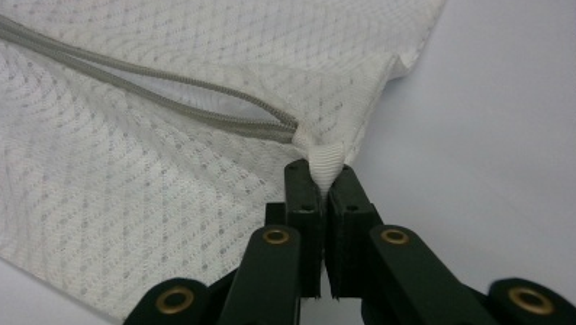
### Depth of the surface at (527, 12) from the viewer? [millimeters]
214 mm

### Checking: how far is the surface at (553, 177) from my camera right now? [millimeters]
153 mm

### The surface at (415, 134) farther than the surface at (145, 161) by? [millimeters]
40 mm

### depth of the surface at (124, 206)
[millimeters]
107 mm

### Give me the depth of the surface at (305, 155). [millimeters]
111 mm

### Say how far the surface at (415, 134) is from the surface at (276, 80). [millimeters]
75 mm

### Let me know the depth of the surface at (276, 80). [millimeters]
150 mm

